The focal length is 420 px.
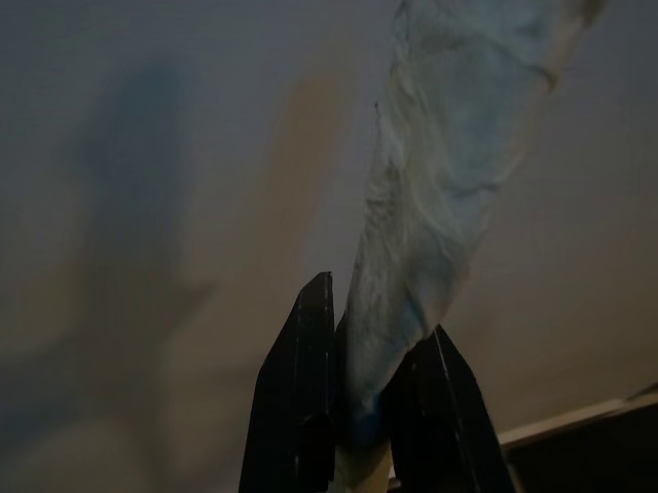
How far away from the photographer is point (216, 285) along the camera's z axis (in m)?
0.228

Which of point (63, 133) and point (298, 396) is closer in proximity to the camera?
point (298, 396)

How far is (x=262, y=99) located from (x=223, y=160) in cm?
3.2

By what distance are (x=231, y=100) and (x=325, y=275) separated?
10.6 cm

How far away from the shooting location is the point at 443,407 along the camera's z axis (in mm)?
67

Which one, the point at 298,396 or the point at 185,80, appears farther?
the point at 185,80

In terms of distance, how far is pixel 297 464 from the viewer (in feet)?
0.200

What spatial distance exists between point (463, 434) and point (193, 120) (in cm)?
15.0

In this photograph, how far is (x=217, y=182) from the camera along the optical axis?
7.40 inches

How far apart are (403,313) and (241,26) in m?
0.130

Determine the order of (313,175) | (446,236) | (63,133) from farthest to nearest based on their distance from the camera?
(313,175)
(63,133)
(446,236)

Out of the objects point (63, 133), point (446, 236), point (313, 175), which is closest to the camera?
point (446, 236)

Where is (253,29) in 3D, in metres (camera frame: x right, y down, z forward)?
(-0.030, -0.079, 0.153)

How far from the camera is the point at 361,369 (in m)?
0.073

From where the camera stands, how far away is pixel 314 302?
0.081 metres

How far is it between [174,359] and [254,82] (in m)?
0.176

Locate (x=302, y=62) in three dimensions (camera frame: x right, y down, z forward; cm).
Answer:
(-1.2, -7.2, 16.5)

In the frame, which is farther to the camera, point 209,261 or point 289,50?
point 209,261

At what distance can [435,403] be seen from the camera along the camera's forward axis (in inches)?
2.67

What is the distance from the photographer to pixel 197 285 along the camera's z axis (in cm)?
22.4

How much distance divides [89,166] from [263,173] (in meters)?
0.070

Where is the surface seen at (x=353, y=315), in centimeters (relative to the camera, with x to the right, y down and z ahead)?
(0.3, 1.3, 7.5)

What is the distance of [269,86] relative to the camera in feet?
0.550
